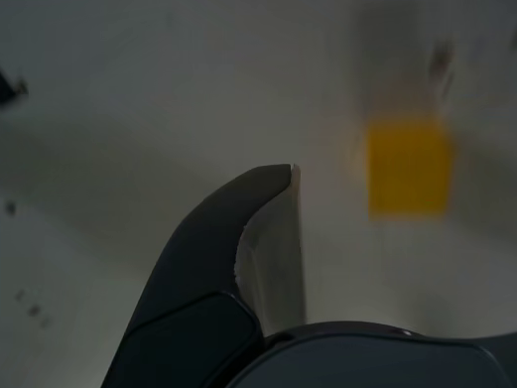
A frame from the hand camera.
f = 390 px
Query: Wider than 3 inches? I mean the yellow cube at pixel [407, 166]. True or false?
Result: False.
